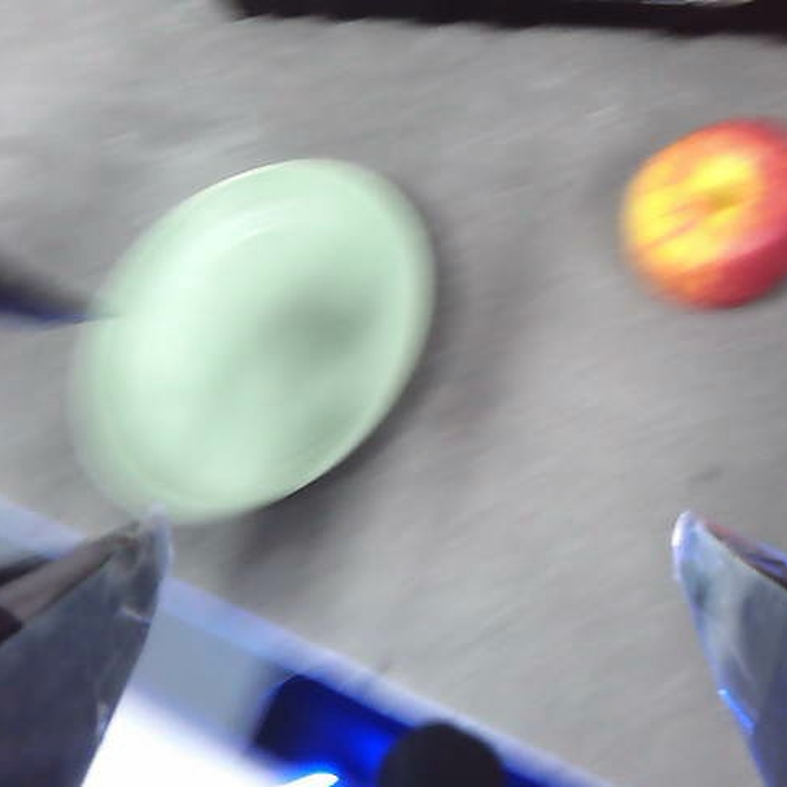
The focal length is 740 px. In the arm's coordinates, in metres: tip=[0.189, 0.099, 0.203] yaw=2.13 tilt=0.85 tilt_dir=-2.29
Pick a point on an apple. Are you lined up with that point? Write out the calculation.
Apple: at (722, 209)
Spot straight below the gripper: (573, 649)
Gap right in the image: about 0.078 m
Gap up in the image: about 0.153 m
Image right, in the arm's axes = (cos(yaw), sin(yaw)) = (cos(2.13), sin(2.13)) = (-0.531, 0.848)
Image up, in the arm's axes = (-sin(yaw), cos(yaw)) = (-0.848, -0.531)
Move = gap right * image right + gap up * image up = 0.078 * (-0.531, 0.848) + 0.153 * (-0.848, -0.531) = (-0.171, -0.015) m
Goal = tip + move = (0.189, 0.099) + (-0.171, -0.015) = (0.018, 0.084) m
Distance to move = sqrt((-0.171)^2 + (-0.015)^2) = 0.172 m
Lined up (within 0.02 m)? 0.172 >= 0.02, so no
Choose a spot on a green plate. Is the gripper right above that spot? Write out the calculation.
Green plate: at (256, 348)
Spot straight below the gripper: (573, 649)
Gap right in the image: about -0.163 m
Gap up in the image: about 0.163 m
Image right, in the arm's axes = (cos(yaw), sin(yaw)) = (cos(2.13), sin(2.13)) = (-0.531, 0.848)
Image up, in the arm's axes = (-sin(yaw), cos(yaw)) = (-0.848, -0.531)
Move = gap right * image right + gap up * image up = -0.163 * (-0.531, 0.848) + 0.163 * (-0.848, -0.531) = (-0.052, -0.225) m
Goal = tip + move = (0.189, 0.099) + (-0.052, -0.225) = (0.137, -0.126) m
Distance to move = sqrt((-0.052)^2 + (-0.225)^2) = 0.231 m
Lined up (within 0.02 m)? 0.231 >= 0.02, so no
